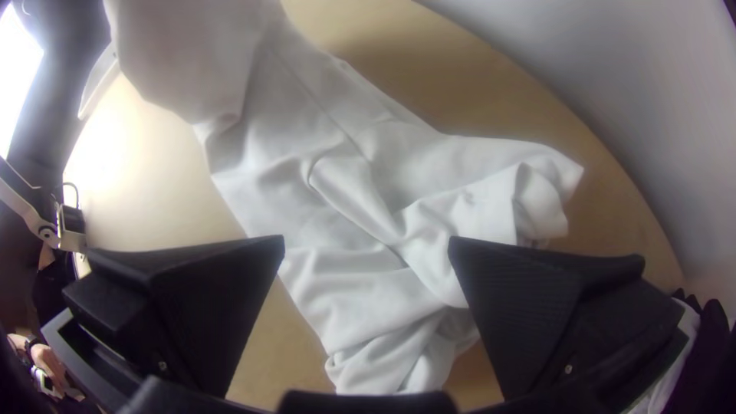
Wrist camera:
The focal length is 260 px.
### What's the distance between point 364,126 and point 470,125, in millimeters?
109 mm

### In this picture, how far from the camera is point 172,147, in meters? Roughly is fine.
0.27 m

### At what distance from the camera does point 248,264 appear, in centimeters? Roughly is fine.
8 cm

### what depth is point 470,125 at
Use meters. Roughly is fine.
0.24 m

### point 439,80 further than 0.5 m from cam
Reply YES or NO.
NO

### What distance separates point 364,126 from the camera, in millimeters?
203 mm

